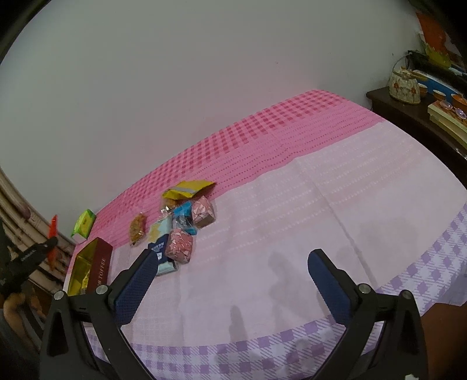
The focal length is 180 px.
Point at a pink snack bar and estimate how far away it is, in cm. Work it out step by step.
Location: (203, 215)
Edge pixels: (192, 216), (212, 206)
Size in the image = √((212 - 192)² + (216 - 206)²) = 22 px
Real size ≈ 3.8 cm
Depth = focal length · real size / size in the image = 180 · 3.8 / 22 = 31.1 cm
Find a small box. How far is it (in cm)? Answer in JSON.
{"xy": [81, 230], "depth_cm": 54.4}
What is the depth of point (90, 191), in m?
0.605
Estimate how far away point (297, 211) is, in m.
0.235
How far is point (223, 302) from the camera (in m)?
0.197
